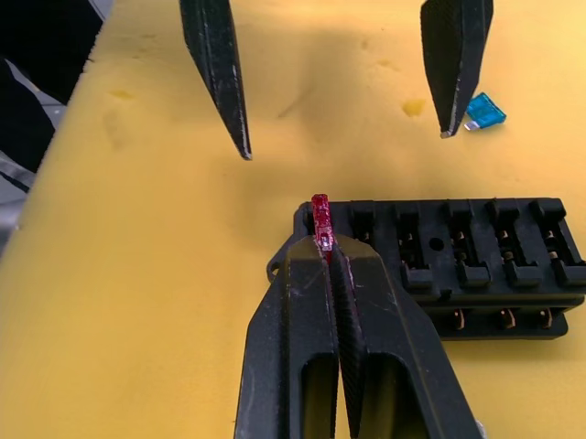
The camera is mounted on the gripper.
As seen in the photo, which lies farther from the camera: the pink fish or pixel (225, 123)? not in view
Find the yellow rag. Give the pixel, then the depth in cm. not in the image
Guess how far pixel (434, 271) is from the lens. 11.3 centimetres
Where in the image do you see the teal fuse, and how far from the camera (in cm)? (483, 111), 17.5 centimetres
